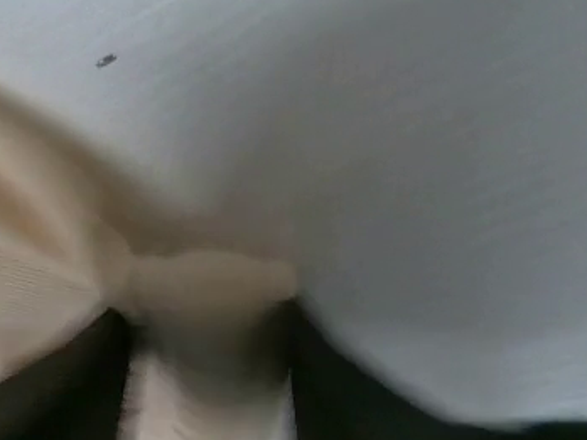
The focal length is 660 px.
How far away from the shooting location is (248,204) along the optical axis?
0.134m

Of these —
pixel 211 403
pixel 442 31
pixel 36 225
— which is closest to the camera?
pixel 442 31

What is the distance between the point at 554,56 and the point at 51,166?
0.305 ft

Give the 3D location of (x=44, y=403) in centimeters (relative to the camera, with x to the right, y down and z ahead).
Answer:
(-3.2, 2.3, 8.1)

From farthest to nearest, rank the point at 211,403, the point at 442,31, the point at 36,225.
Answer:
the point at 211,403 → the point at 36,225 → the point at 442,31

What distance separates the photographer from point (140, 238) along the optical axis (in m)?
0.142

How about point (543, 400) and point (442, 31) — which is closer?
point (442, 31)

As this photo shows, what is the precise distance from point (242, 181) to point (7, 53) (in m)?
0.050

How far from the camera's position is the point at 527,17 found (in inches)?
4.24

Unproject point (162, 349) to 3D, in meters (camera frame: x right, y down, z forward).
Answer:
(-0.029, 0.029, 0.146)

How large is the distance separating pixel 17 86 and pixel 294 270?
68 mm

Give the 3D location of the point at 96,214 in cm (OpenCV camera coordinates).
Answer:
(-4.1, -0.1, 13.5)

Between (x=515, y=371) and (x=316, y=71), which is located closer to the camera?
(x=316, y=71)

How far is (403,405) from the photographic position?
0.085 m

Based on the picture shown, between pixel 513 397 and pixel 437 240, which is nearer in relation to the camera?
pixel 437 240

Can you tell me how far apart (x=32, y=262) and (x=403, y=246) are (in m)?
0.079

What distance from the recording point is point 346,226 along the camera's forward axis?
0.448 ft

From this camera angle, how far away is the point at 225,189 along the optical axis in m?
0.132

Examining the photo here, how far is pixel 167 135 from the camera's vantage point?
0.411 feet

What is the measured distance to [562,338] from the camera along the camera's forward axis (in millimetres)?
153

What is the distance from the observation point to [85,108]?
4.82 inches

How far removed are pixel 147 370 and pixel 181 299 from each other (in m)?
0.026

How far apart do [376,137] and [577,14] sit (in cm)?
3.7
